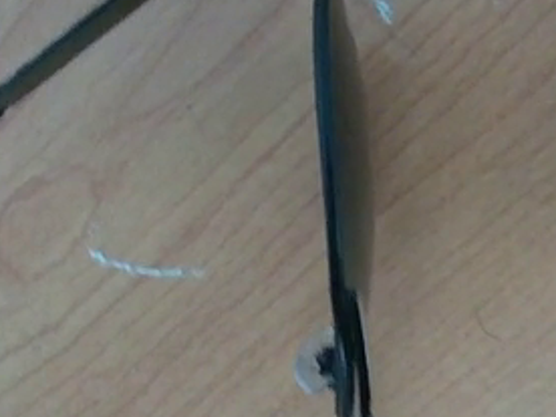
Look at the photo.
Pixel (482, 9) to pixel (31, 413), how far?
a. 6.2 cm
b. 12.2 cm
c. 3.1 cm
b.
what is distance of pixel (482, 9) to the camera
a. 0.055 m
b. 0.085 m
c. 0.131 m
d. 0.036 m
c.
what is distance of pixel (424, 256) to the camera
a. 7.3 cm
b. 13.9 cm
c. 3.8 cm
b.
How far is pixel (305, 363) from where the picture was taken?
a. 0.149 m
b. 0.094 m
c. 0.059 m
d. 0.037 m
a.
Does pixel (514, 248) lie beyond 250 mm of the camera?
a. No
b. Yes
a.
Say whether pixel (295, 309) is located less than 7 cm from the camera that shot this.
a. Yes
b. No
b.
